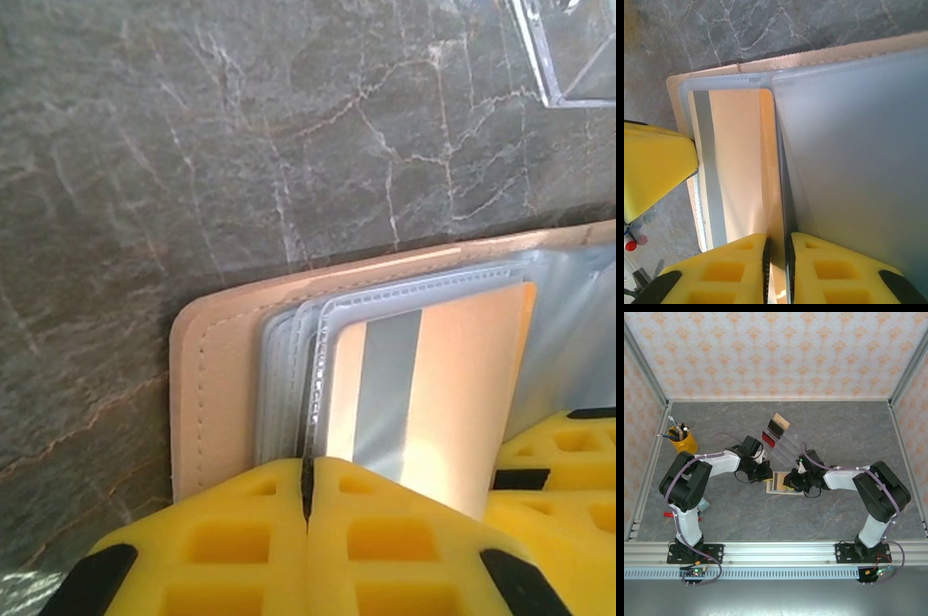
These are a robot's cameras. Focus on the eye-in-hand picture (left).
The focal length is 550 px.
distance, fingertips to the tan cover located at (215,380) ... 1.1 inches.
